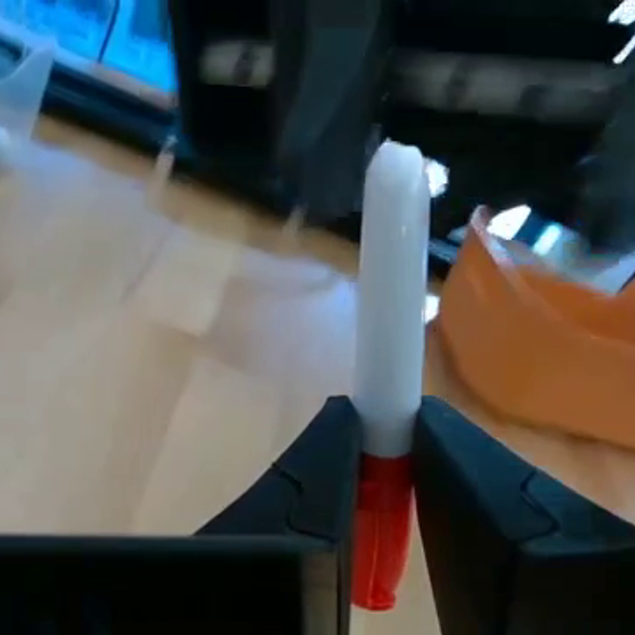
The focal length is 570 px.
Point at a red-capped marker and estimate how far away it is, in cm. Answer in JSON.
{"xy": [397, 191], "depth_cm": 8.6}
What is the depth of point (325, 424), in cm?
9.0
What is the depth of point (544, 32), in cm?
13.9
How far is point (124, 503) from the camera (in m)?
0.211
